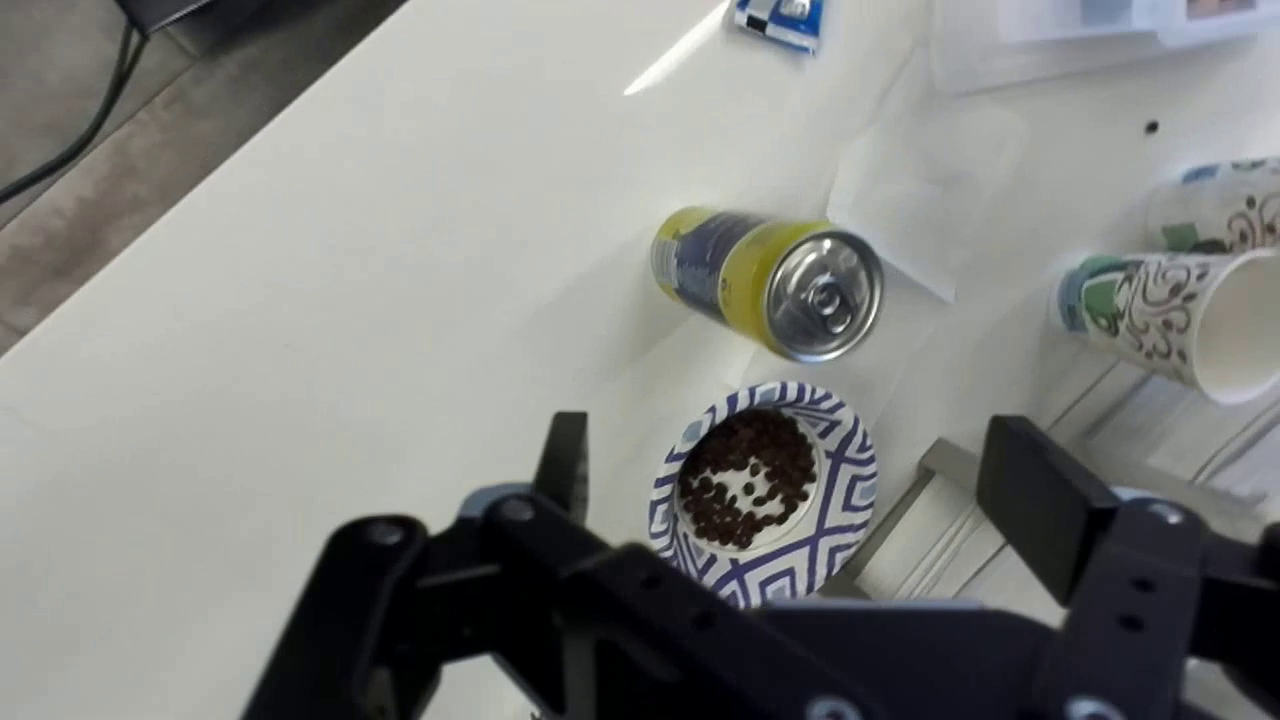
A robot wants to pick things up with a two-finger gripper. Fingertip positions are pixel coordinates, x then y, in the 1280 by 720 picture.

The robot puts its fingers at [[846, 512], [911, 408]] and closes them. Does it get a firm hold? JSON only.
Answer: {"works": false, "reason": "finger_hits_object"}

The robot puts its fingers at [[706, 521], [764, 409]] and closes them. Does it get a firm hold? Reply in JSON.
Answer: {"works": false, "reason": "too_narrow"}

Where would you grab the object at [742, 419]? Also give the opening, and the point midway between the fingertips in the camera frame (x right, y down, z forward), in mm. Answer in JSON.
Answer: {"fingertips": [[762, 467], [831, 375]], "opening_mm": 73, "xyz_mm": [96, 37, 463]}

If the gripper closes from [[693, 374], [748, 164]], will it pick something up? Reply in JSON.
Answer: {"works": false, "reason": "slips"}

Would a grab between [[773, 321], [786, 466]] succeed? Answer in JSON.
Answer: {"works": false, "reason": "finger_hits_object"}

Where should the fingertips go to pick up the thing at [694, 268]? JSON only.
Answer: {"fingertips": [[755, 369], [817, 197]]}

